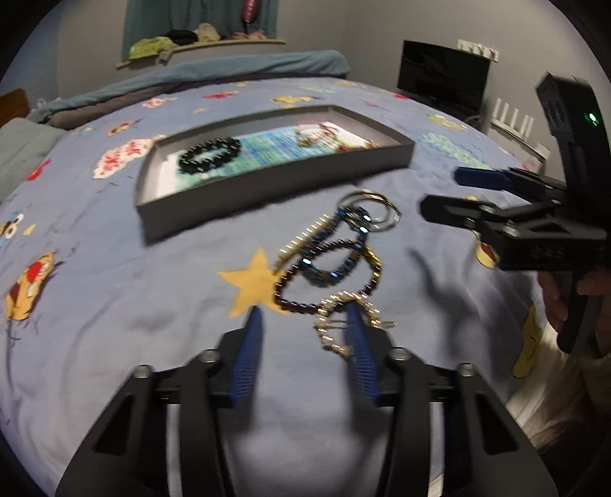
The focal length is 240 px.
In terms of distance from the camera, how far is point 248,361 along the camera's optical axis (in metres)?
0.086

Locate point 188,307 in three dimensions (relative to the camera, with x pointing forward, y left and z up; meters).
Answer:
(0.128, 0.071, -0.033)

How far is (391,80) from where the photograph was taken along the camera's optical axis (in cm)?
148.6

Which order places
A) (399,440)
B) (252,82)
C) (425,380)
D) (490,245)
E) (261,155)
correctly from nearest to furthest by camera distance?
1. (399,440)
2. (425,380)
3. (490,245)
4. (261,155)
5. (252,82)

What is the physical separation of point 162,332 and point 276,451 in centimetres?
9.1

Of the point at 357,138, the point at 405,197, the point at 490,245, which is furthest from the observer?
the point at 357,138

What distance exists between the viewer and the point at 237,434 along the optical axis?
0.086 metres

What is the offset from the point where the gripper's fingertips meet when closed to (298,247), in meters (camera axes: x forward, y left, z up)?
(0.033, 0.004, 0.038)

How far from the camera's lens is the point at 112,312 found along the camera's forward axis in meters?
0.114

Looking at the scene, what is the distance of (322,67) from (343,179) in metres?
1.225

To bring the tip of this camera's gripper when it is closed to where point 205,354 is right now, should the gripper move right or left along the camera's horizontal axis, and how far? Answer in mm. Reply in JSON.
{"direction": "left", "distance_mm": 37}

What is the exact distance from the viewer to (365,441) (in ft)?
0.283

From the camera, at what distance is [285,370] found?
0.113 metres

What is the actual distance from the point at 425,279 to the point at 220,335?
0.457 feet

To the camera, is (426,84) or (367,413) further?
(426,84)

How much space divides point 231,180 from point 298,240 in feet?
0.229

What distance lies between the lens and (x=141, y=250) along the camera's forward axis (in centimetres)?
15.6

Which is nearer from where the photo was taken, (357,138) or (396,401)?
(396,401)

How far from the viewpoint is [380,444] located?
0.085 meters

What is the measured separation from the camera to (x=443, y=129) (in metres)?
0.467

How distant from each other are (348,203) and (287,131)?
0.202m

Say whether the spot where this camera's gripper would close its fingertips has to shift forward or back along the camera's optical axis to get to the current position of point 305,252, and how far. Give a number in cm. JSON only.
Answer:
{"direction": "forward", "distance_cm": 3.0}

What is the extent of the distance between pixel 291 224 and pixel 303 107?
26.5cm

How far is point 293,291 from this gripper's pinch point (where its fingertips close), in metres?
0.020

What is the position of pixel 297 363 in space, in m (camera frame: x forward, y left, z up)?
(0.116, 0.004, -0.059)

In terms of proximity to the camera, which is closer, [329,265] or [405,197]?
[329,265]

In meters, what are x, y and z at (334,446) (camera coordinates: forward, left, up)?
(0.085, -0.014, -0.094)
